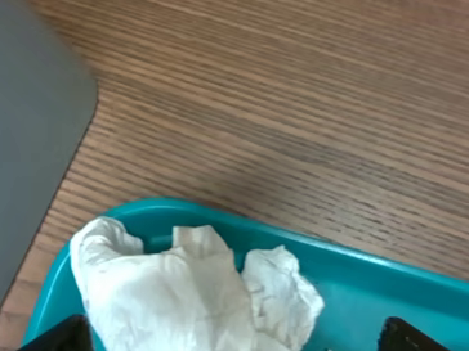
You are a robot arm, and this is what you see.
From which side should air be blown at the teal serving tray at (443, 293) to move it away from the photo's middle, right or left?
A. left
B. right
A
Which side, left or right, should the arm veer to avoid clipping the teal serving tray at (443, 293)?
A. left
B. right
A
